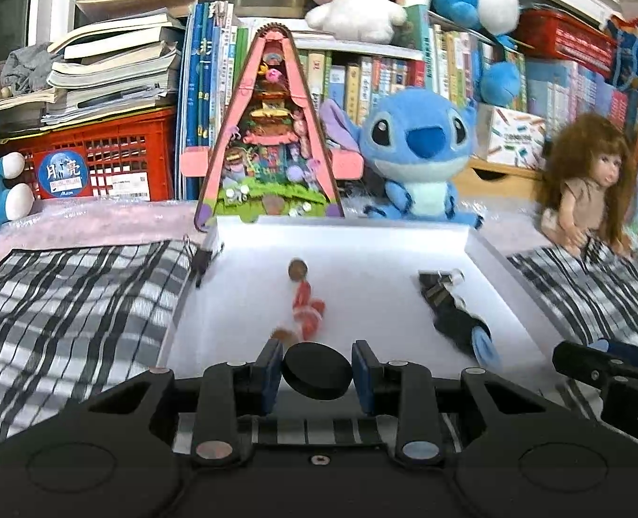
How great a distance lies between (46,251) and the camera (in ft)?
1.102

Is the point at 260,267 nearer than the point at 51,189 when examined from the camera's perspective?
Yes

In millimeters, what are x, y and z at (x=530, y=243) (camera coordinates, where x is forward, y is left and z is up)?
(458, -315, 23)

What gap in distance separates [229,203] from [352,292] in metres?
0.195

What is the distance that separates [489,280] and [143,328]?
1.115ft

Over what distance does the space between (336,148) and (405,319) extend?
0.251 m

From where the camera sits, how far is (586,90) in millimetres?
479

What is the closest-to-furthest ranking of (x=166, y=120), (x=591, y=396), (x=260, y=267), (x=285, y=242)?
1. (x=591, y=396)
2. (x=260, y=267)
3. (x=285, y=242)
4. (x=166, y=120)

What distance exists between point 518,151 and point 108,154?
0.659 m

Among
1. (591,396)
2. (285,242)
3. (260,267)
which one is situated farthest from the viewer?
(285,242)

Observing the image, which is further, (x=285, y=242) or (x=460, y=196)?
(x=460, y=196)

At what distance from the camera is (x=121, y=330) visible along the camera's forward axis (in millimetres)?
236

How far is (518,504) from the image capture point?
1.54 inches

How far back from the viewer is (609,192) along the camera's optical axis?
438 mm

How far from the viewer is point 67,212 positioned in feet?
1.353

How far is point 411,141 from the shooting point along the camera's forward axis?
1.266 feet

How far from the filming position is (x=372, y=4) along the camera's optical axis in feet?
1.499

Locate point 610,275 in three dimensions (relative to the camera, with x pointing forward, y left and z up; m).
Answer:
(0.382, -0.425, -0.023)

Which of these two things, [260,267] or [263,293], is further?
[260,267]

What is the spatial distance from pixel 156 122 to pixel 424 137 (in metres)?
0.347

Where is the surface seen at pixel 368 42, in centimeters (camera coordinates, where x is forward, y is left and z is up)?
(46.0, -7.5, 32.9)

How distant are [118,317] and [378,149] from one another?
13.28 inches

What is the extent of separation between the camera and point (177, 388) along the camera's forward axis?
0.086 m
